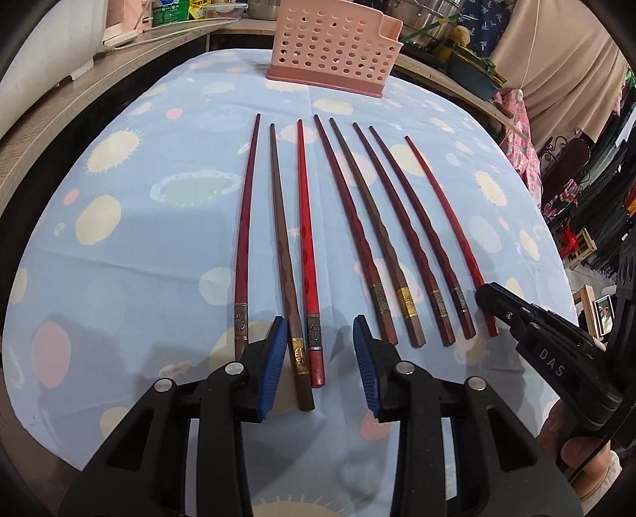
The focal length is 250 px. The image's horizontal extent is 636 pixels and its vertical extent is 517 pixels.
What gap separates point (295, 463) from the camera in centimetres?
9.3

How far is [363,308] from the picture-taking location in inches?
5.74

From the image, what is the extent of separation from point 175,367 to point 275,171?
0.15 metres

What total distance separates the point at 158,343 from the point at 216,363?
0.116 feet

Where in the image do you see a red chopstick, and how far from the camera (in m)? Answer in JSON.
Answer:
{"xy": [306, 246], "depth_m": 0.155}

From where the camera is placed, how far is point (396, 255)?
0.550 feet

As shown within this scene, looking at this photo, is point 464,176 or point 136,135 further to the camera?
point 464,176

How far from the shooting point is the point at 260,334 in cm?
12.5

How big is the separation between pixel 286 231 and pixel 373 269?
0.204 feet

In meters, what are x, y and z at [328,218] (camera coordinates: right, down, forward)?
(0.007, -0.028, 0.174)

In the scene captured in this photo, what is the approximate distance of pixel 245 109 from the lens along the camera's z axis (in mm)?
227

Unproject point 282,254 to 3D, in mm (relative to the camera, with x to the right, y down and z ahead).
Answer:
(-22, -2, 151)

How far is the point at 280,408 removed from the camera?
0.353 feet

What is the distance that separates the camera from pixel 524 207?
28.5cm

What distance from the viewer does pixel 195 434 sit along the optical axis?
0.290 ft

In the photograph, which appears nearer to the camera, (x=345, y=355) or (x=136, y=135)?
(x=345, y=355)

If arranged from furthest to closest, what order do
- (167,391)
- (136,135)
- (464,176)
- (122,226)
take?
1. (464,176)
2. (136,135)
3. (122,226)
4. (167,391)

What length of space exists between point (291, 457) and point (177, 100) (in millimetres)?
359

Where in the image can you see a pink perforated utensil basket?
[334,43]

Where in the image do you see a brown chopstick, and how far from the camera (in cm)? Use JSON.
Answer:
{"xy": [284, 254], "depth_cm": 15.2}
